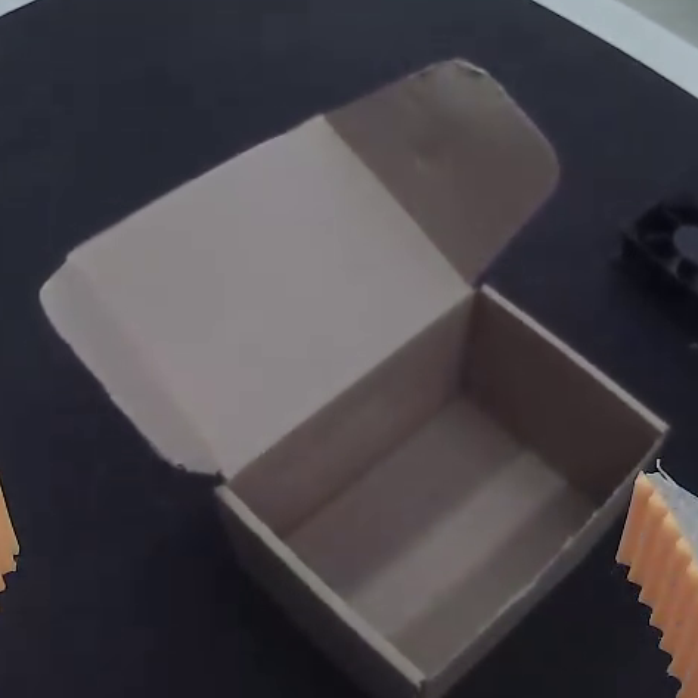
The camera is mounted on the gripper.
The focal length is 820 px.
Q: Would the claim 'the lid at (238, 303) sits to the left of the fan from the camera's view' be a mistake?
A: no
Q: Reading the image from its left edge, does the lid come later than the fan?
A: no
